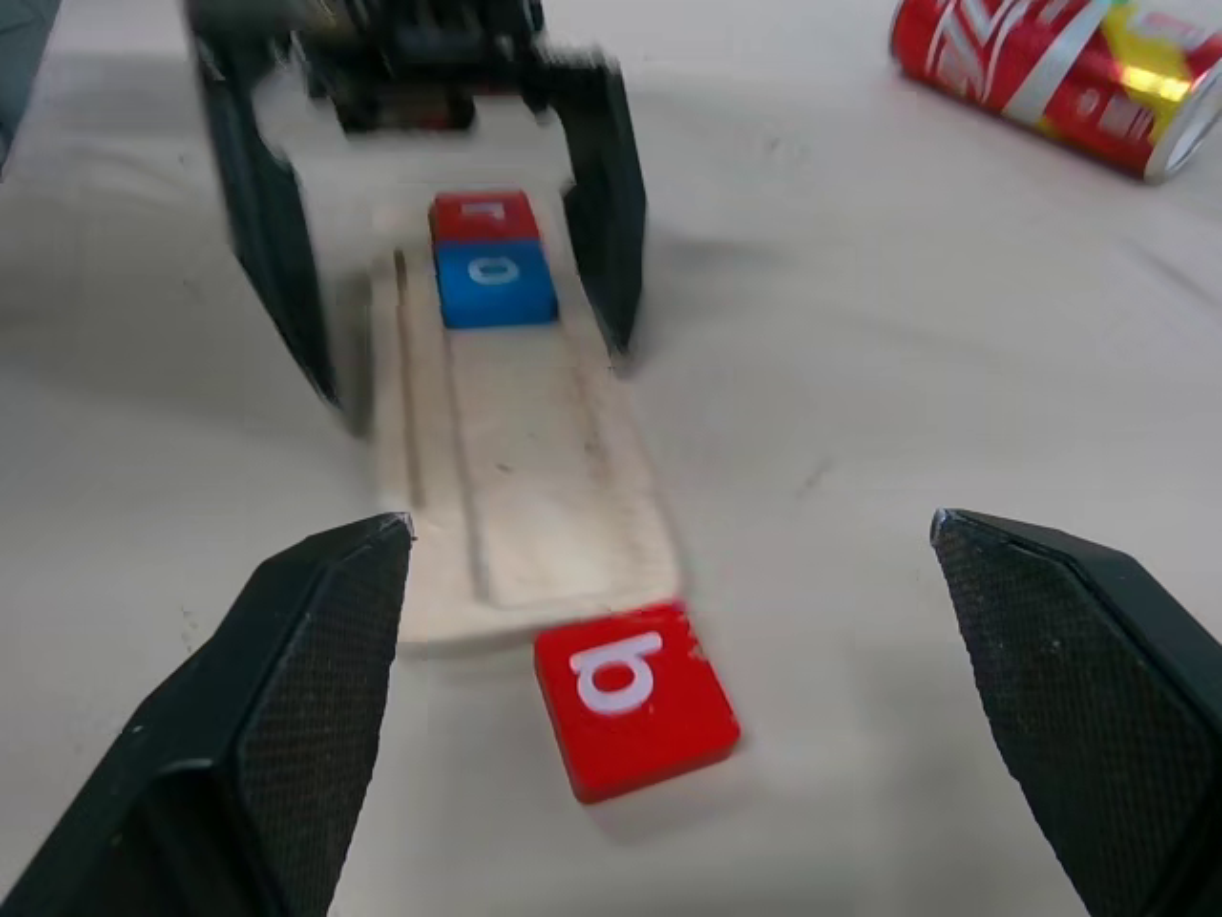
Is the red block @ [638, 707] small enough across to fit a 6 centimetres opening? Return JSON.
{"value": true}

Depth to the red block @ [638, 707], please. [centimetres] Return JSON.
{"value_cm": 13.0}

